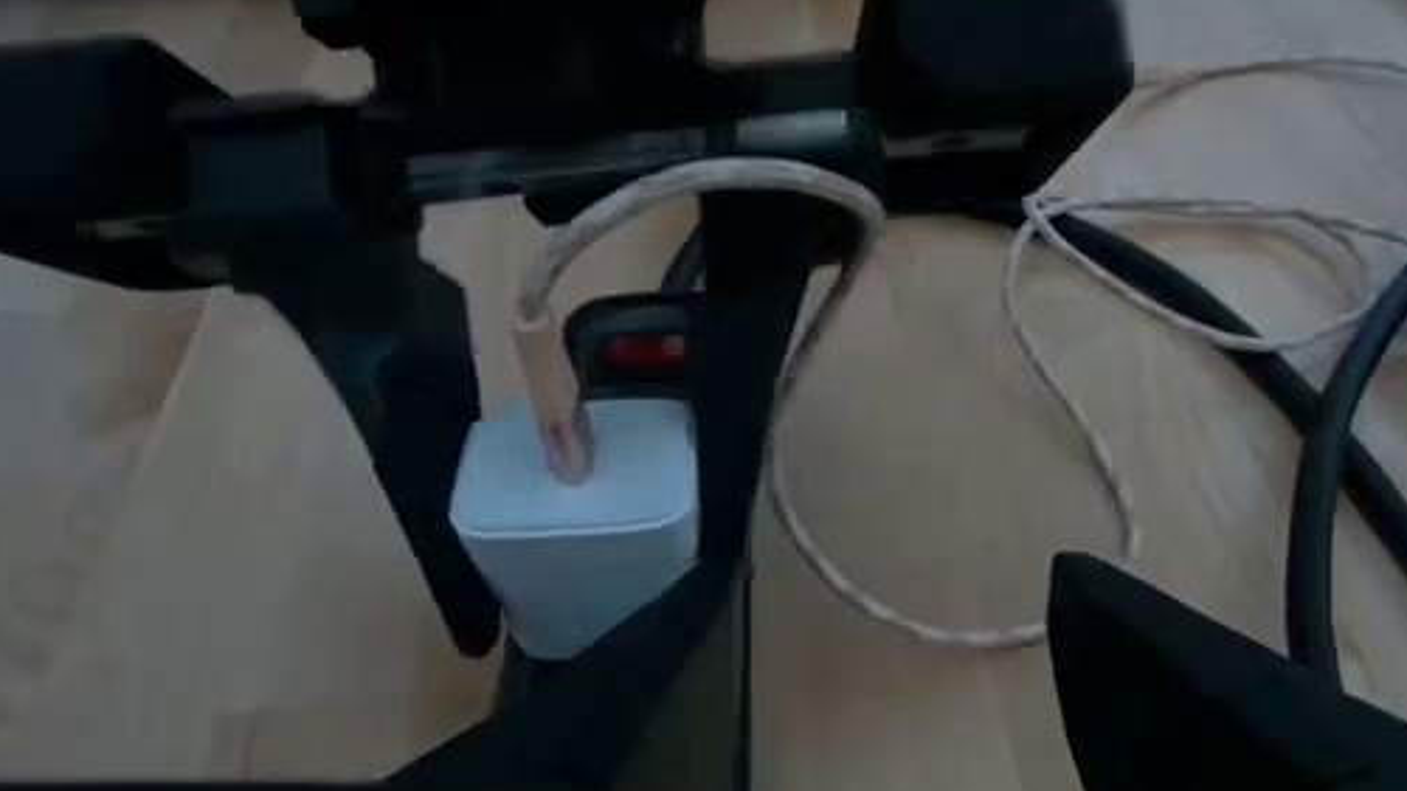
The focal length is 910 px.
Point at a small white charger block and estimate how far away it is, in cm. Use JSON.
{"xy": [581, 547], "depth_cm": 16.5}
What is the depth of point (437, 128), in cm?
15.1
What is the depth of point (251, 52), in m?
0.370
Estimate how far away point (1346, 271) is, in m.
0.292
